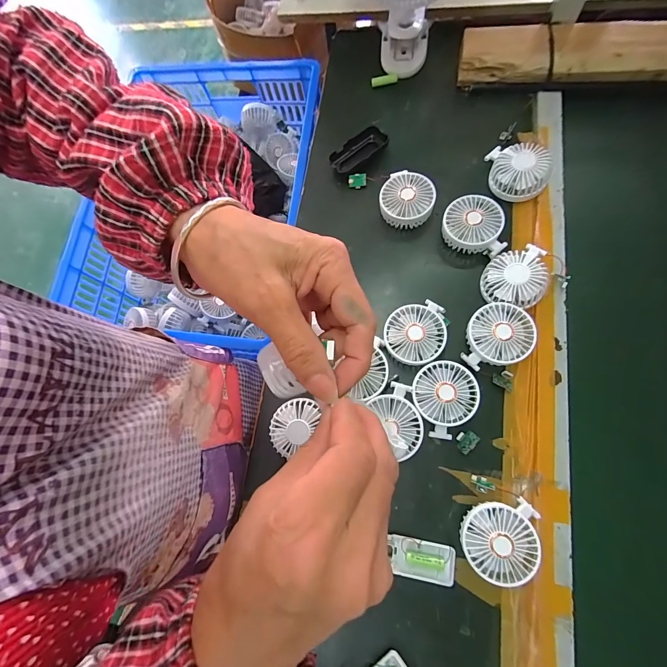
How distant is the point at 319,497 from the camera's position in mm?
125

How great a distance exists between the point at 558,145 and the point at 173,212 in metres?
0.63

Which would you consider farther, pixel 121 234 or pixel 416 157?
pixel 416 157

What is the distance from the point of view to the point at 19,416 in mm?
173

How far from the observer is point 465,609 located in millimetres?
430

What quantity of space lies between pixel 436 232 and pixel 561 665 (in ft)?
1.92

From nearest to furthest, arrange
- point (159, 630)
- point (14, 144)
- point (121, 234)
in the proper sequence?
point (159, 630)
point (121, 234)
point (14, 144)

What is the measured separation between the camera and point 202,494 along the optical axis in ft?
1.27

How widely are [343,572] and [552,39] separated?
0.78 meters

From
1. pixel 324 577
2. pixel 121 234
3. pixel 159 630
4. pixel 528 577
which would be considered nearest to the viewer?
pixel 324 577

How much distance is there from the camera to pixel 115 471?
0.794 feet

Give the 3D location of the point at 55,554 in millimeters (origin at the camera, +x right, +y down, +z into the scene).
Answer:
(-149, 118, 178)

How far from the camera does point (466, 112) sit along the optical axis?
60.9 cm

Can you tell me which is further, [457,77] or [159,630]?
[457,77]

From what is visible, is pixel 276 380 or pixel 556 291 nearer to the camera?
pixel 276 380

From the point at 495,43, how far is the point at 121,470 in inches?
30.96

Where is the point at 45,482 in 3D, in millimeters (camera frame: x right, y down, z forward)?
(-162, 84, 187)

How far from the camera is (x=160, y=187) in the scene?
0.17 m

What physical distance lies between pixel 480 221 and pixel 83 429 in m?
0.53

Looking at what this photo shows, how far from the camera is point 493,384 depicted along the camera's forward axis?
47.9cm

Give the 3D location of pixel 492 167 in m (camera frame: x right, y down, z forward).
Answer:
(0.254, -0.265, 0.531)

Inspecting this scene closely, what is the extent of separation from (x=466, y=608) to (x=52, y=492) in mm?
488

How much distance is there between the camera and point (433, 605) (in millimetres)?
430
